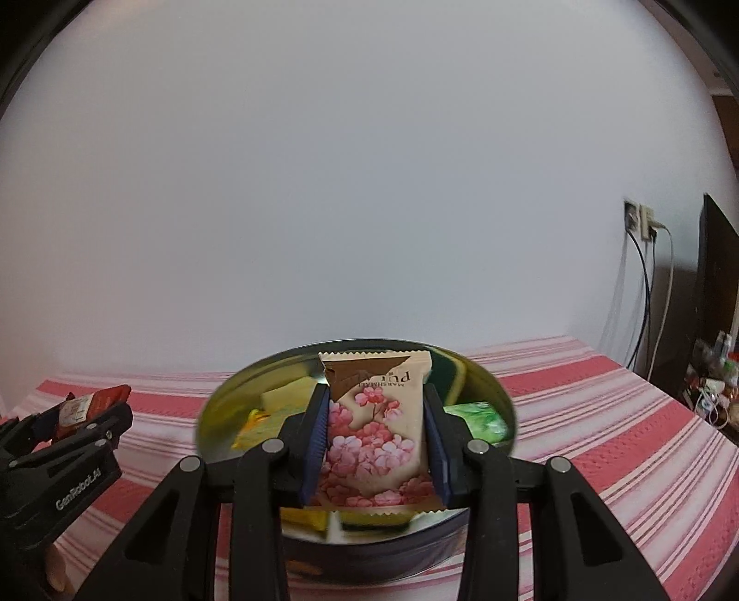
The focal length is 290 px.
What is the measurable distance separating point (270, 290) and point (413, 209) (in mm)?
253

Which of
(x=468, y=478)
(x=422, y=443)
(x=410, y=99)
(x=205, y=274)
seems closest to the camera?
(x=468, y=478)

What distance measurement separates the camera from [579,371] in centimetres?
36.6

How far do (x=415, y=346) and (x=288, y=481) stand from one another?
0.308 meters

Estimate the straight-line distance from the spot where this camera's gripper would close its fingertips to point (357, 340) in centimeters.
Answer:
25.9

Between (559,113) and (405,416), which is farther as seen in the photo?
(559,113)

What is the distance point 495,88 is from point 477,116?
0.276 ft

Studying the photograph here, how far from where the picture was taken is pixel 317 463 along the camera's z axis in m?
0.082

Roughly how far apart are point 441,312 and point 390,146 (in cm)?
27.9

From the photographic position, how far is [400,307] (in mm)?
457

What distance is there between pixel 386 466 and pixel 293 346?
39.3 centimetres

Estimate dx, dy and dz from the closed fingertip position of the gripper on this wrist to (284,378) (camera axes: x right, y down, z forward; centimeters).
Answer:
(-10.7, 4.1, 20.6)

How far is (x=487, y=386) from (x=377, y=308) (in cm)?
24.1

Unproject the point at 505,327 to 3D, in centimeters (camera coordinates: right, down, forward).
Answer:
(25.4, 2.2, 49.3)

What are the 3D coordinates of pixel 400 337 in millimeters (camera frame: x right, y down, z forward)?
(51, 37, 474)

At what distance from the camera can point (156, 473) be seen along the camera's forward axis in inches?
7.97

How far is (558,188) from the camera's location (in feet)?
1.375

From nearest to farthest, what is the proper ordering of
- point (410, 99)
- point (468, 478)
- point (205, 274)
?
1. point (468, 478)
2. point (410, 99)
3. point (205, 274)

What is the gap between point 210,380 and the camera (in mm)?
409

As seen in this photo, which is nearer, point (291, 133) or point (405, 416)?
point (405, 416)

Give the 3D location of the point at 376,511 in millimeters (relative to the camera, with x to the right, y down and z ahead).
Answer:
(2, 68, 82)

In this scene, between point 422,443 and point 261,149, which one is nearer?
point 422,443

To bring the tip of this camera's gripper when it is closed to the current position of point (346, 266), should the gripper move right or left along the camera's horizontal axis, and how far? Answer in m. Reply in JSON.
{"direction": "left", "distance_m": 0.037}

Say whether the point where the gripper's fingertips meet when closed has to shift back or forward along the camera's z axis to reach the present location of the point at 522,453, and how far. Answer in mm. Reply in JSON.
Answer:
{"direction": "forward", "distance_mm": 105}

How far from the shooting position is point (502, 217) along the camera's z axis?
16.83 inches

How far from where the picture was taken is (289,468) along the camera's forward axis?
72 millimetres

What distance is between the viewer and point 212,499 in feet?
0.202
